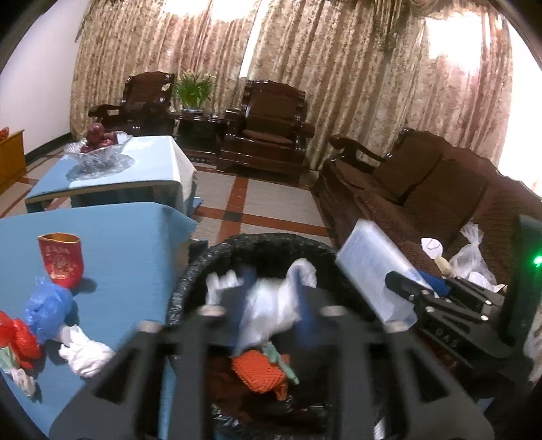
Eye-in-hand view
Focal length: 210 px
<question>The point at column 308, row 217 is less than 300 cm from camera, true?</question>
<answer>yes</answer>
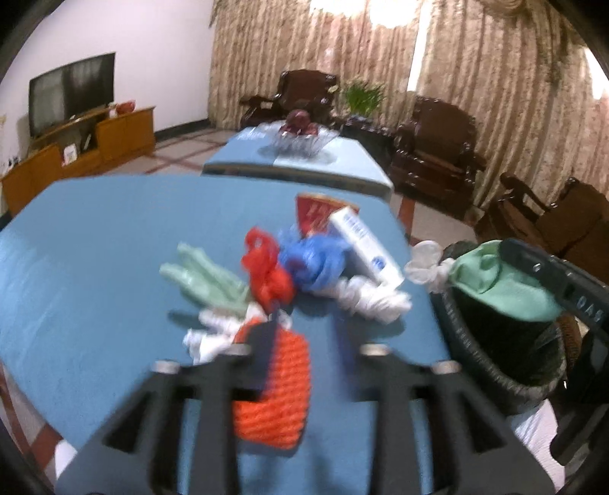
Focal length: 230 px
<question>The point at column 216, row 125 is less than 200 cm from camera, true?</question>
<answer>no</answer>
